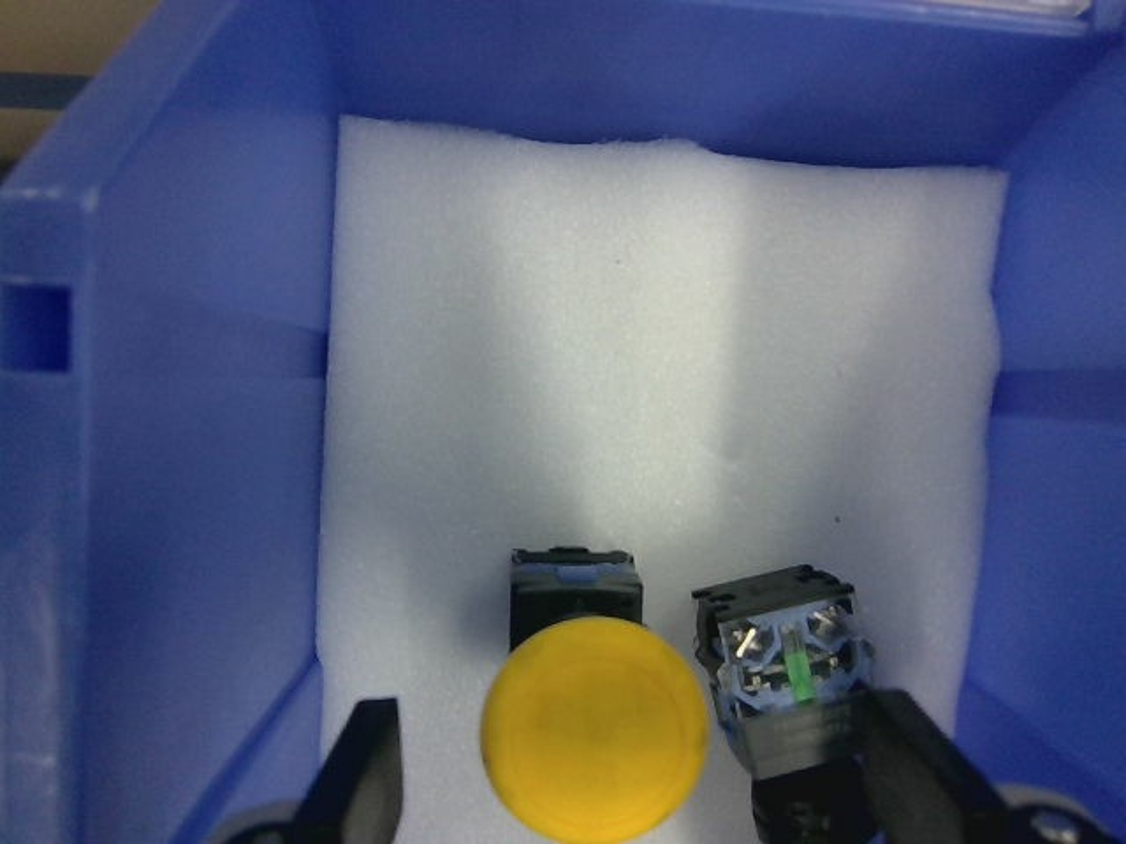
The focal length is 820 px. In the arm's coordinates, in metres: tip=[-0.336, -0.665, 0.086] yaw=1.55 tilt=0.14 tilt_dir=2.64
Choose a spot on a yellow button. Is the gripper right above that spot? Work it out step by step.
Yellow button: at (595, 711)
Where the gripper would land: (626, 716)
Error right in the image ≈ -0.009 m
Error up in the image ≈ 0.011 m
Image right, in the arm's axes = (cos(yaw), sin(yaw)) = (cos(1.55), sin(1.55)) = (0.021, 1.000)
Image up, in the arm's axes = (-sin(yaw), cos(yaw)) = (-1.000, 0.021)
Move = error right * image right + error up * image up = -0.009 * (0.021, 1.000) + 0.011 * (-1.000, 0.021) = (-0.011, -0.009) m
Target = tip + move = (-0.336, -0.665) + (-0.011, -0.009) = (-0.347, -0.674) m
Distance to move = sqrt((-0.011)^2 + (-0.009)^2) = 0.014 m
Lined up (within 0.02 m)? 0.014 < 0.02, so yes
